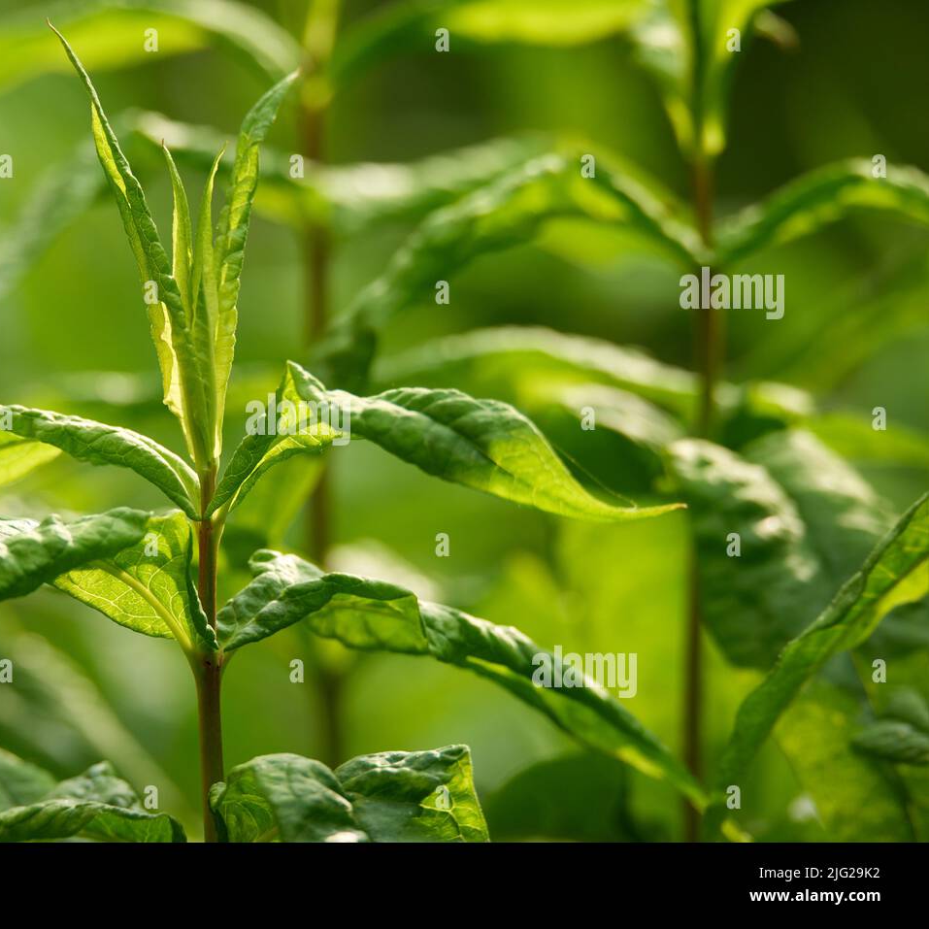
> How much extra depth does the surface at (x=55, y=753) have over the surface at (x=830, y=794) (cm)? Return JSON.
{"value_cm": 10.4}
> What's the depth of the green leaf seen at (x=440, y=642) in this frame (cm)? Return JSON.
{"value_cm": 33.9}
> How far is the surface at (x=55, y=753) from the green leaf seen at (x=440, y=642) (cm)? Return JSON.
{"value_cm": 18.2}
